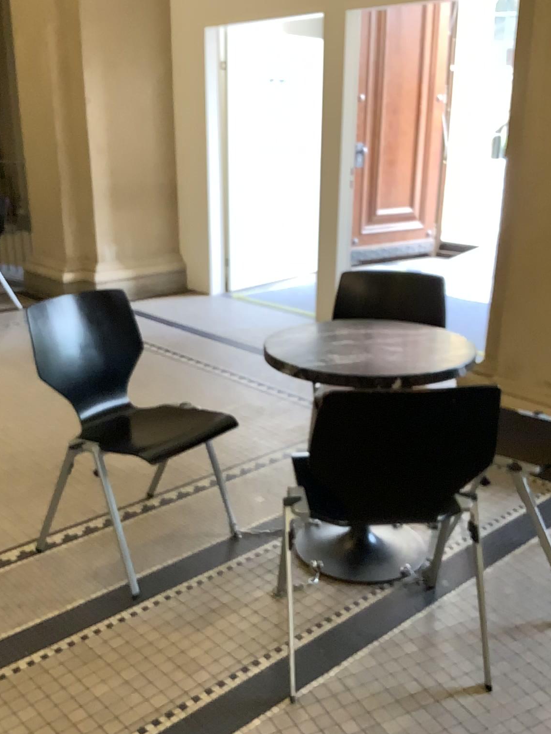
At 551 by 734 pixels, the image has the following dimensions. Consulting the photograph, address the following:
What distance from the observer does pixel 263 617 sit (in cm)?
224

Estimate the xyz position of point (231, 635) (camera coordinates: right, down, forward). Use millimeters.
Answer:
(-125, 756, 2163)

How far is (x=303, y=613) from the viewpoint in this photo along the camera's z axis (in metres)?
2.26

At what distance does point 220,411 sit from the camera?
379 cm

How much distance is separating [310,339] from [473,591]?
0.91 meters

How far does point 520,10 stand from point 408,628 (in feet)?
8.20

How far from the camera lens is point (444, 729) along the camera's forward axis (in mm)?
1814

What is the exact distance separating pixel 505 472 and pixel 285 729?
155 centimetres

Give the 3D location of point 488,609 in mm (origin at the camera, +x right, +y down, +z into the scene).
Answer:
(624, 715, 2266)

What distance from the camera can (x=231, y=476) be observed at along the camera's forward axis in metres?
3.09

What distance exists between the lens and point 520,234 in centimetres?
326

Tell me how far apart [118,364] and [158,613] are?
88 cm

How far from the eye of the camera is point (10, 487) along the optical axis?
3027mm

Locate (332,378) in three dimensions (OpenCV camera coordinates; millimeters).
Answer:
(145, 31, 1989)

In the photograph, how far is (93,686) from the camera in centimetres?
196

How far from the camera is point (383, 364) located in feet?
7.19

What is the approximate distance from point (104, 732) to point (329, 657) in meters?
0.62

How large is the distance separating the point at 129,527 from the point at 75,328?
0.72 meters
